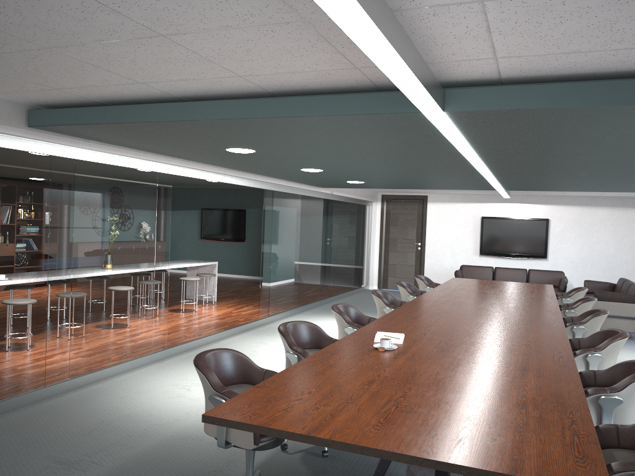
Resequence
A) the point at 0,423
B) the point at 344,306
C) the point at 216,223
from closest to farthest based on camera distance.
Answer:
1. the point at 0,423
2. the point at 344,306
3. the point at 216,223

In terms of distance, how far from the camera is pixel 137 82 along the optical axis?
3.09 m

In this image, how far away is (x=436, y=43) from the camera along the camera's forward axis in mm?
2233

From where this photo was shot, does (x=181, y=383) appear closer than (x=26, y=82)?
No

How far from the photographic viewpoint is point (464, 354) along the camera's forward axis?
3219 millimetres

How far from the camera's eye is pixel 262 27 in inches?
84.1

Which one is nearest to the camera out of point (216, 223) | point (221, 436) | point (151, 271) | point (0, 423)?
point (221, 436)

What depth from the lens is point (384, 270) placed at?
1243 cm

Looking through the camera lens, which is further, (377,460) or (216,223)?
(216,223)

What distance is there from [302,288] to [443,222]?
14.4 feet

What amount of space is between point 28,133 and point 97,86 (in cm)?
103

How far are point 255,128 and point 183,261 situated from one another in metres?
6.15

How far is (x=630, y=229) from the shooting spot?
10565 mm

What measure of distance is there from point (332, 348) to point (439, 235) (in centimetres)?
905

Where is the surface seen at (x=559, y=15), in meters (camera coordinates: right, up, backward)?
(0.83, 0.77, -1.90)

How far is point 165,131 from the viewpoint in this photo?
150 inches

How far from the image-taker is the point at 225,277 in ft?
44.5

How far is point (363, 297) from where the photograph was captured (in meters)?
11.0

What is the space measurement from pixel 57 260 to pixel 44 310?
40 centimetres

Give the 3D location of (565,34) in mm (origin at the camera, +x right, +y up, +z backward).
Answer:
(936, 770, -2078)

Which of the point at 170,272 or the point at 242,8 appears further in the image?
the point at 170,272

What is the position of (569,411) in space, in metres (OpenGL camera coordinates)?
(1.04, -0.72, -2.27)

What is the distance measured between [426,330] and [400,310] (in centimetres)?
88
